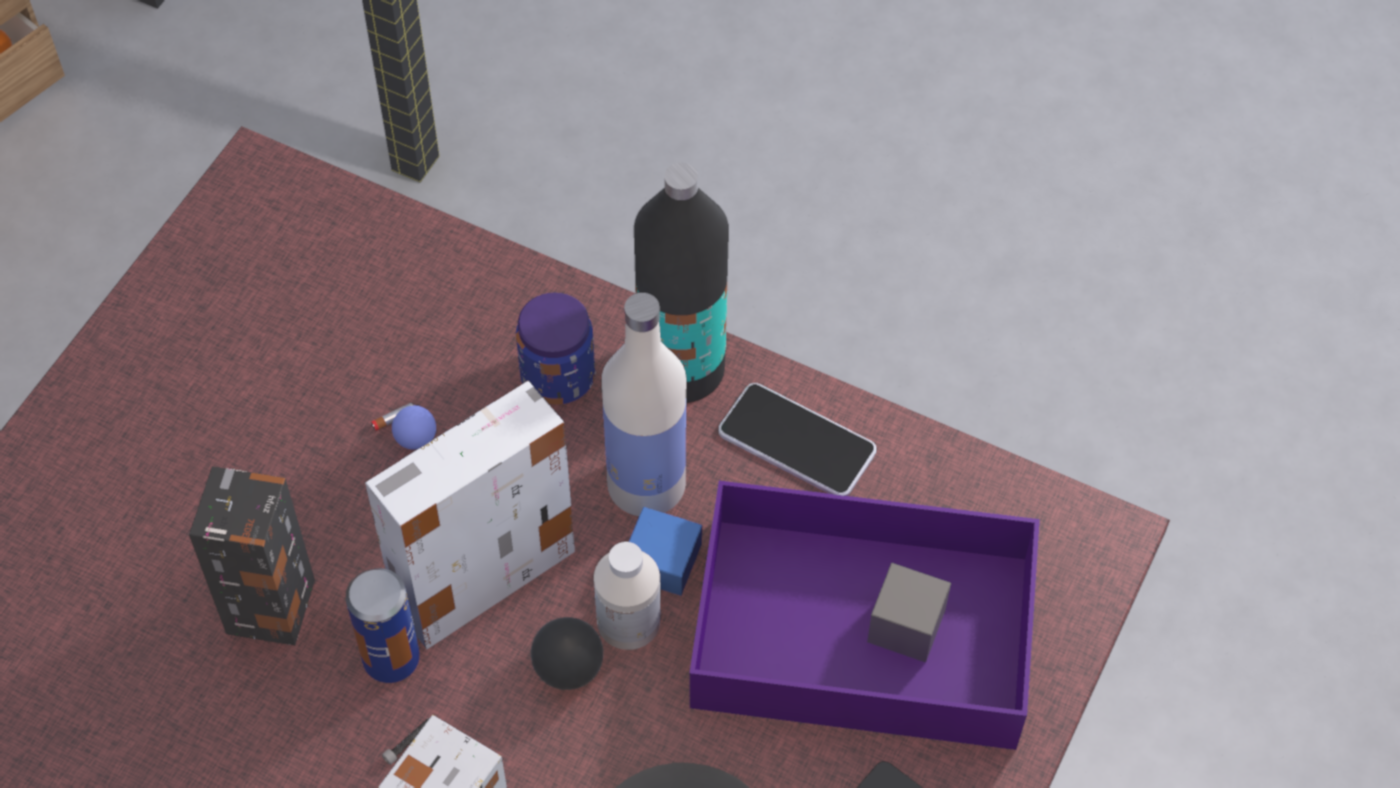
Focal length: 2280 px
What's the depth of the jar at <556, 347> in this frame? 2.19 m
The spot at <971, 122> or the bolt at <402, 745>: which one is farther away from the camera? the spot at <971, 122>
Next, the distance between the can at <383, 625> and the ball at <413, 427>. 0.27 m
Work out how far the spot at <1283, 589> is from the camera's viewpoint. 3.23 m
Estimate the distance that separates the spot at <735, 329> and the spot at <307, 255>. 1.19 m
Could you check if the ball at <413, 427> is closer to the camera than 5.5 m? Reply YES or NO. YES
